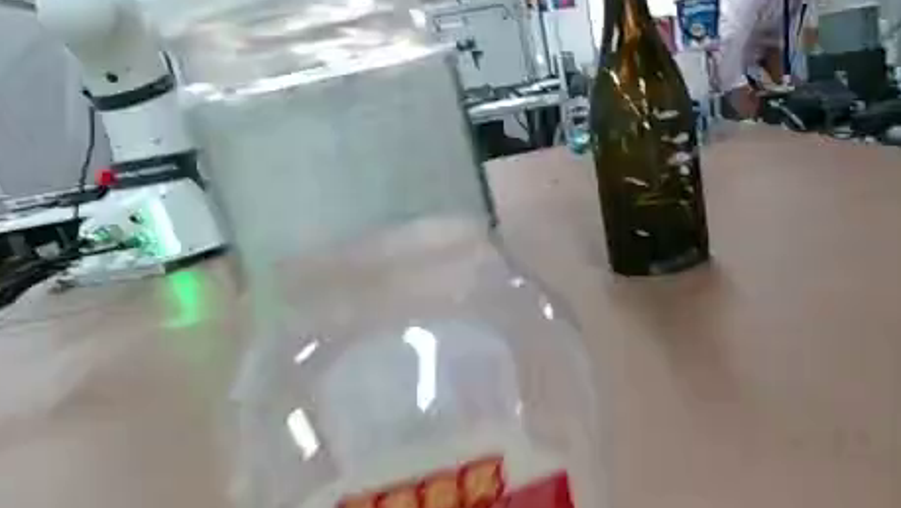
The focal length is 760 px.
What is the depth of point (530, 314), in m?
0.115
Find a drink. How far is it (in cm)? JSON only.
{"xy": [640, 101], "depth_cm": 58.3}
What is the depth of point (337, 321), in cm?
10.0
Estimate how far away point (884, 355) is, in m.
0.397
